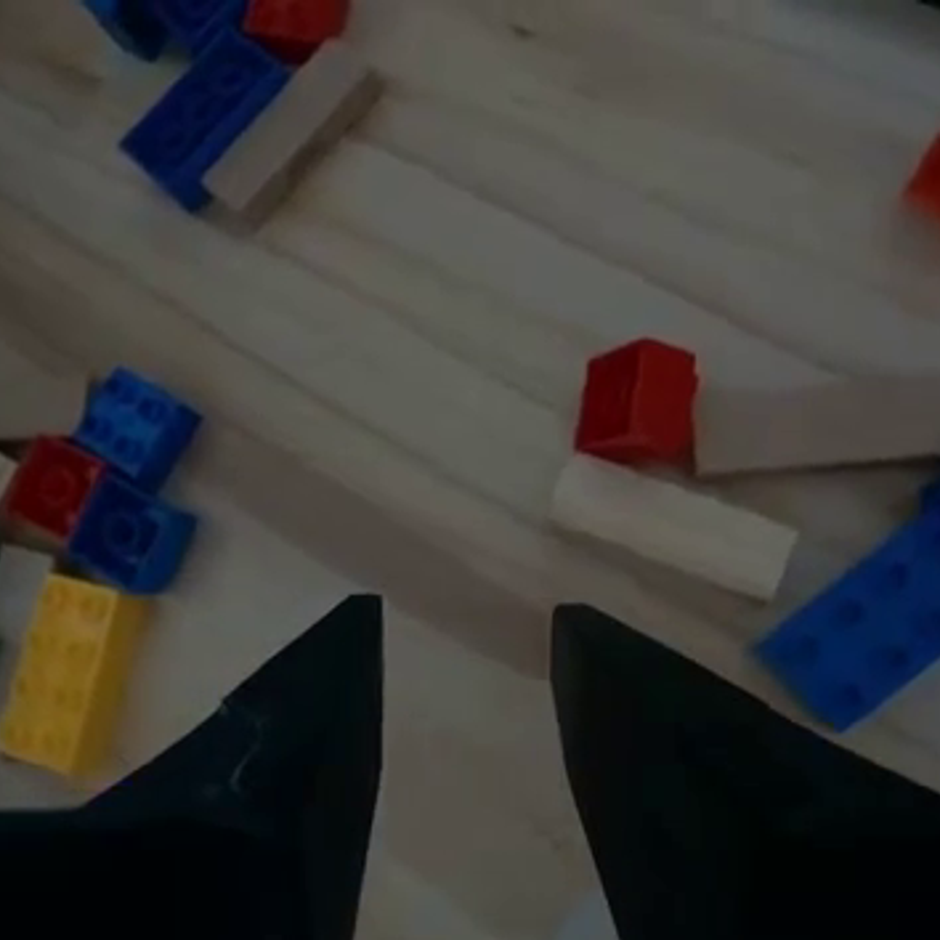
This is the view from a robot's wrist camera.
Prompt: How far does the hand have to reach forward to get level with the small blue brick at (136, 428)?
Response: Roughly 8.0 in

Prompt: how far till the fingertips are even with the yellow brick at (88, 620)
Response: Roughly 6.5 in

Prompt: Estimate the distance from the fingertips to the small blue block at (131, 535).
Response: Roughly 8.7 in

Prompt: If the jaws kept going straight ahead, would they pass within 2 in of the small blue brick at (136, 428)?
Response: Nope

